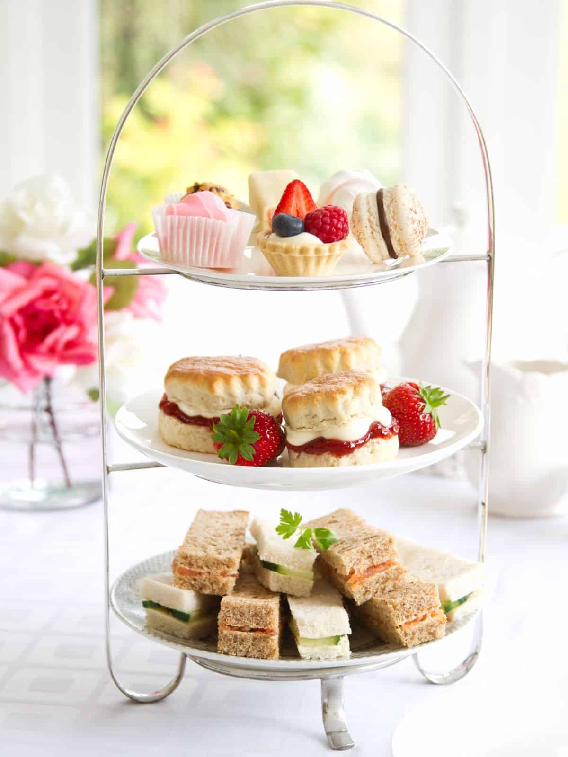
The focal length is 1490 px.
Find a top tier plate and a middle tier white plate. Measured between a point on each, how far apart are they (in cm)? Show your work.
Top tier plate: pixel (340, 278), depth ≈ 73.8 cm
Middle tier white plate: pixel (281, 471), depth ≈ 76.0 cm
Difference across the image ≈ 10.1 cm
Depth difference = 76.0 - 73.8 = 2.2 cm
Straight-line distance = √(difference across the image² + depth difference²) = √(10.1² + 2.2²) = 10.3 cm
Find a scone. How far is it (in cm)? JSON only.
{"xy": [211, 397], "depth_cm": 81.4}
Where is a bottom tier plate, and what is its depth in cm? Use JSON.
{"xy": [289, 655], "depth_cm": 81.1}
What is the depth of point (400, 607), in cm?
81.3
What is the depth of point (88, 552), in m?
1.034
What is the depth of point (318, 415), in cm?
78.6
